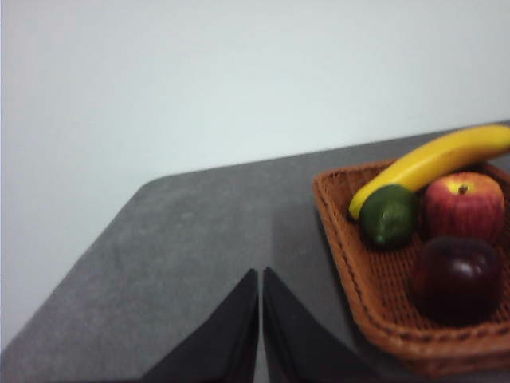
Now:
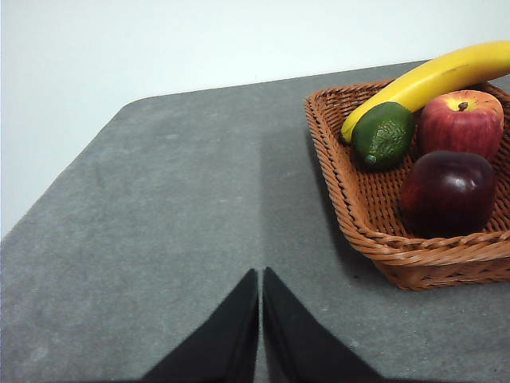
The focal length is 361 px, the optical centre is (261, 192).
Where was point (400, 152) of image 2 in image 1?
[407, 232]
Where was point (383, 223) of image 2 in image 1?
[397, 306]
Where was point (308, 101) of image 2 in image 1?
[316, 182]
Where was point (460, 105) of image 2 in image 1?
[460, 189]
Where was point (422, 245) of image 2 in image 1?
[434, 337]
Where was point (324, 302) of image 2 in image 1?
out of view
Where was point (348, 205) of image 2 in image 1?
[360, 293]
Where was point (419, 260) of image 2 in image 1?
[432, 354]
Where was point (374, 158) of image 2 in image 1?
[383, 238]
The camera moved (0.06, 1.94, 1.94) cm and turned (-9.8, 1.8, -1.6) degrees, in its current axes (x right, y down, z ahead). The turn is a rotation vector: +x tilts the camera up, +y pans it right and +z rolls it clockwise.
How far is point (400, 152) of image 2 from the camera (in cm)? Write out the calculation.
Same point in image 1: (407, 232)
Lens distortion: small
With the camera's turn undone = (407, 232) rotated by (9.8, -1.8, 1.6) degrees = (393, 174)
Disparity in y = 174 - 152 = 22 px
Pixels from centre = 174 - 192 = -18 px
Depth = (focal length * move down - pixels from centre * move ahead) / disparity = (361 * 1.94 - (-18) * 1.94) / 22 = (700.34 - (-34.92)) / 22 = 735.26 / 22 = 33.4 cm
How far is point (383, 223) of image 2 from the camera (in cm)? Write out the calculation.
Same point in image 1: (397, 306)
Lens distortion: small
With the camera's turn undone = (397, 306) rotated by (9.8, -1.8, 1.6) degrees = (377, 243)
Disparity in y = 243 - 223 = 20 px
Pixels from centre = 243 - 192 = 51 px
Depth = (focal length * move down - pixels from centre * move ahead) / disparity = (361 * 1.94 - 51 * 1.94) / 20 = (700.34 - 98.94) / 20 = 601.4 / 20 = 30.1 cm
